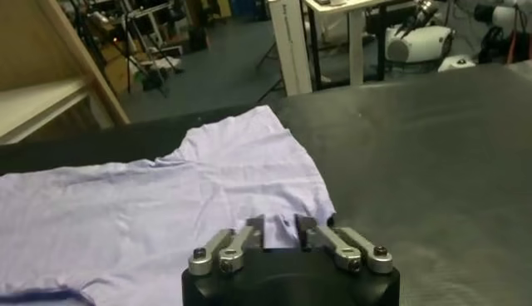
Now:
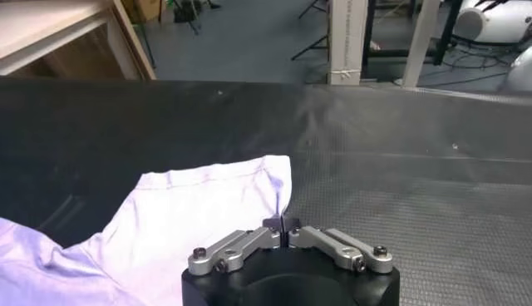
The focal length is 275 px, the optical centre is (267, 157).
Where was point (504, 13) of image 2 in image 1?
[421, 37]
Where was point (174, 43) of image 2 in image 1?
[146, 108]
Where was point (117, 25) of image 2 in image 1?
[97, 97]
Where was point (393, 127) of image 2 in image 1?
[320, 113]
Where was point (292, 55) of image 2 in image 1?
[256, 99]
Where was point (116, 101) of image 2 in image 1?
[121, 139]
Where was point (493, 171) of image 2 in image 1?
[380, 123]
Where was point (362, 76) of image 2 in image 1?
hidden
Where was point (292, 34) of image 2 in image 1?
[253, 82]
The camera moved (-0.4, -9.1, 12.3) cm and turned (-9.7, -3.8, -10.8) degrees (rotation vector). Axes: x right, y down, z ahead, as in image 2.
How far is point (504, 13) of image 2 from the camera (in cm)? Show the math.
Match in image 1: (421, 37)
Lens distortion: small
Without the rotation = (421, 37) rotated by (9.7, 3.8, 10.8) degrees = (489, 8)
Shift in x = 489 − 504 = -15 px
Pixels from centre = 489 − 267 = 222 px
Depth = (focal length × move right − pixels from centre × move ahead) ÷ shift = (275 × (-0.4) − 222 × 12.3) ÷ (-15) = (-110 − 2730.6) ÷ (-15) = -2840.6 ÷ (-15) = 189.4 cm
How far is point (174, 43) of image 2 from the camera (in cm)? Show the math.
Match in image 1: (146, 108)
Lens distortion: small
Without the rotation = (146, 108) rotated by (9.7, 3.8, 10.8) degrees = (177, 39)
Shift in y = 39 − 43 = -4 px, too small to triangulate
Depth by eye ≈ 281.6 cm
